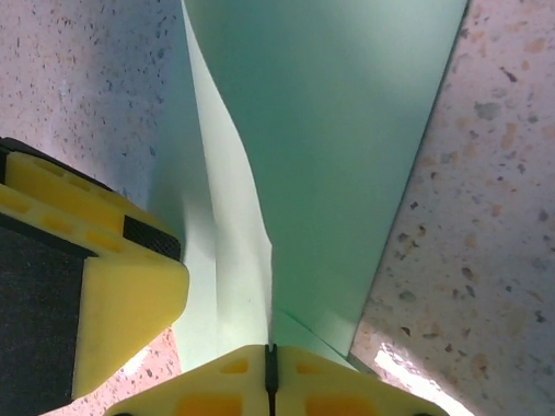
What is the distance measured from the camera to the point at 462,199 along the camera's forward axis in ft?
0.292

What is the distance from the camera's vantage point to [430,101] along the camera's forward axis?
0.300ft

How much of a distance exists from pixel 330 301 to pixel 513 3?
7.7 cm

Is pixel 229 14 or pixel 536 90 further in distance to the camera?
pixel 229 14

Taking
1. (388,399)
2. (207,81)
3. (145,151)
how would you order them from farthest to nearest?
(145,151) → (207,81) → (388,399)

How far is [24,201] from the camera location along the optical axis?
9.9 cm

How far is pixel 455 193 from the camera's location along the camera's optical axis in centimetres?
9.0

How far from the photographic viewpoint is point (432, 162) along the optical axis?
0.303ft

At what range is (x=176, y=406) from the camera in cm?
6.6

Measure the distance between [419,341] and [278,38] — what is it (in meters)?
0.085

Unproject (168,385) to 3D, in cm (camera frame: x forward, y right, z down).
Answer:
(7.1, -1.8, 3.0)

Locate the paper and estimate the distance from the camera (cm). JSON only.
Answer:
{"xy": [336, 105], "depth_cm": 10.6}

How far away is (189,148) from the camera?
14.5cm

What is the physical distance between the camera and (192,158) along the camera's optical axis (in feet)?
0.475

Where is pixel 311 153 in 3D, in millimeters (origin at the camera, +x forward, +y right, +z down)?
(113, 9, -14)

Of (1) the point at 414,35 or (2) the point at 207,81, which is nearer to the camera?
(1) the point at 414,35

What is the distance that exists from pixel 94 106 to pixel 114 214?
71 millimetres

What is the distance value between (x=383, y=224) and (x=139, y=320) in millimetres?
65
